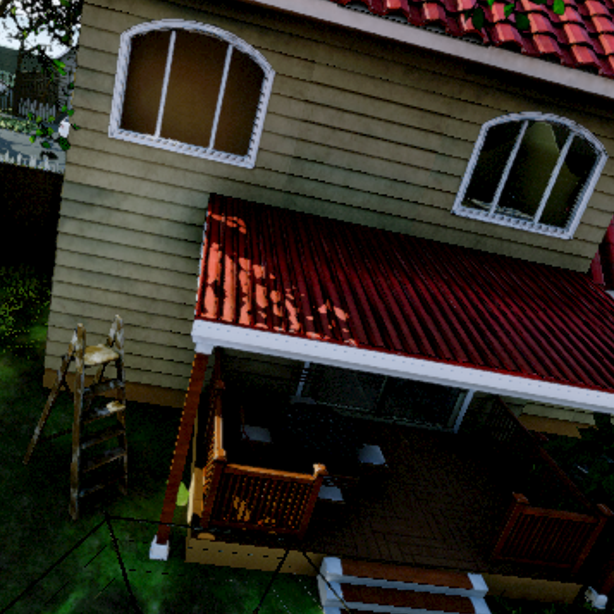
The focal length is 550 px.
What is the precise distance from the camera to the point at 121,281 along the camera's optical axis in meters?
7.96

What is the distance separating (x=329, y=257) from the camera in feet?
22.5

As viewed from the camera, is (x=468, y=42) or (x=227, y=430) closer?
(x=468, y=42)

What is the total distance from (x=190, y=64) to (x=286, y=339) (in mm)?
6750

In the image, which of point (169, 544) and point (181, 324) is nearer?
point (169, 544)

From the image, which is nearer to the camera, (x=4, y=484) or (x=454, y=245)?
(x=4, y=484)

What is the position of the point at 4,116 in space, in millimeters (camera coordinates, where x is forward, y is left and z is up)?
(29667, 17357, 10950)

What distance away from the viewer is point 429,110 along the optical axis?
7653 mm

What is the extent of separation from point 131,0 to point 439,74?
4.12 metres

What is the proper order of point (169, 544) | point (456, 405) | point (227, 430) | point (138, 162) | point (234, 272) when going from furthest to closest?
point (456, 405) > point (227, 430) > point (138, 162) > point (169, 544) > point (234, 272)

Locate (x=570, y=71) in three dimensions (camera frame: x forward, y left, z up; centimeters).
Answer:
(725, -335, 305)

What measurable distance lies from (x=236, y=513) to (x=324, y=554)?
115cm

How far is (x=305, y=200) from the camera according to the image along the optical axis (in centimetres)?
789

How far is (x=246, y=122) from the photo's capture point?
10.2m

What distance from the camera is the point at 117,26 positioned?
260 inches

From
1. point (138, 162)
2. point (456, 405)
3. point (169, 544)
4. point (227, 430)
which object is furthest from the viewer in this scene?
point (456, 405)

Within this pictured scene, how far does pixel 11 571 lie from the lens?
18.4ft

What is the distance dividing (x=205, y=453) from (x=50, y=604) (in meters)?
2.50

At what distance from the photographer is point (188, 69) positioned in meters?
9.64

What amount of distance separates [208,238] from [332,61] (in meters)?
2.97

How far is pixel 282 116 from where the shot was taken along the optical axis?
7.37 meters

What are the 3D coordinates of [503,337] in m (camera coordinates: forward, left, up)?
(6.31, -2.14, -0.32)

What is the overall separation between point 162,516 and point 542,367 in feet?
14.4
